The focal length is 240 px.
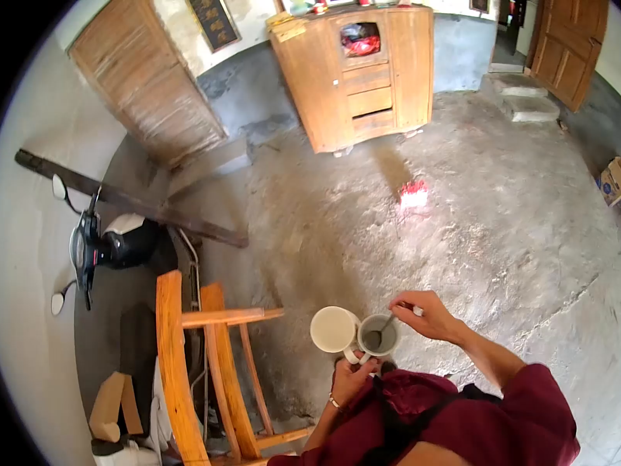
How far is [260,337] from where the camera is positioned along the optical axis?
57.54 inches

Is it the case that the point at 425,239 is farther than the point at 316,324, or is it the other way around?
the point at 425,239

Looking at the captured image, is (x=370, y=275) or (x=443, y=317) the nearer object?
(x=443, y=317)

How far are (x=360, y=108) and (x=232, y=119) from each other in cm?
117.2

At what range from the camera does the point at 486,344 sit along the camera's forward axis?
0.896 ft

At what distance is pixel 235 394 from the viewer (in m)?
0.818

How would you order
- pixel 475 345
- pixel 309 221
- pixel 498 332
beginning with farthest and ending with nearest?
1. pixel 309 221
2. pixel 498 332
3. pixel 475 345

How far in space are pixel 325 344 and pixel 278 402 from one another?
1.193 meters

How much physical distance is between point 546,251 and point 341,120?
181.4cm

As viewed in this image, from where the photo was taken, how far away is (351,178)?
178.9cm

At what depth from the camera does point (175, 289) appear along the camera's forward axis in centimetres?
78.3

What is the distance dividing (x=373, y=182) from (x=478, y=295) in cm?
109.0

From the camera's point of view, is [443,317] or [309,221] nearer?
[443,317]

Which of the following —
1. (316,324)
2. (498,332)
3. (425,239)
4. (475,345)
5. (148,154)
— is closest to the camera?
(475,345)

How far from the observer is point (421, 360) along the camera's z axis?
1070 mm

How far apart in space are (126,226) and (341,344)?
1.348m

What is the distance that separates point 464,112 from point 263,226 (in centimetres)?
214.9

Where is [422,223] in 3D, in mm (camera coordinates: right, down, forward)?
(743, -74, 1463)

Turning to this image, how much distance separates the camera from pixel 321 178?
191.1 cm

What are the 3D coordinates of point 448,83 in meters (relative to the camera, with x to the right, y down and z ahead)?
(1.338, -1.589, 1.780)

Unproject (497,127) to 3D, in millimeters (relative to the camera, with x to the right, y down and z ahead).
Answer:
(1755, -1091, 1598)

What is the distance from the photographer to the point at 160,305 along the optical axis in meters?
0.765

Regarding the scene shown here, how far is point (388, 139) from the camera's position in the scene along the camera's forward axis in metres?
1.858
